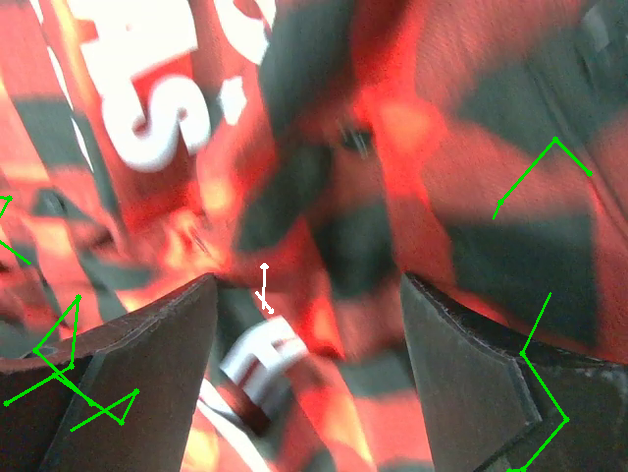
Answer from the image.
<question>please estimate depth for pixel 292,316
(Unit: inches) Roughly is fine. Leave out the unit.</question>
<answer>7</answer>
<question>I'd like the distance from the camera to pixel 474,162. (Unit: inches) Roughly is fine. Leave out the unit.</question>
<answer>4</answer>
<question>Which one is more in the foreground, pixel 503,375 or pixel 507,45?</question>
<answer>pixel 503,375</answer>
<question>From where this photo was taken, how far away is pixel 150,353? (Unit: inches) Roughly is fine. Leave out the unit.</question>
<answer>4</answer>
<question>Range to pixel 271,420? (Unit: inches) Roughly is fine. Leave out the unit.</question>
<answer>8</answer>
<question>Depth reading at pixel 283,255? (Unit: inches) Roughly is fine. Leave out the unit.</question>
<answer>6</answer>
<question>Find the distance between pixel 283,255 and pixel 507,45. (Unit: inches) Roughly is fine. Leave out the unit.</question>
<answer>4</answer>
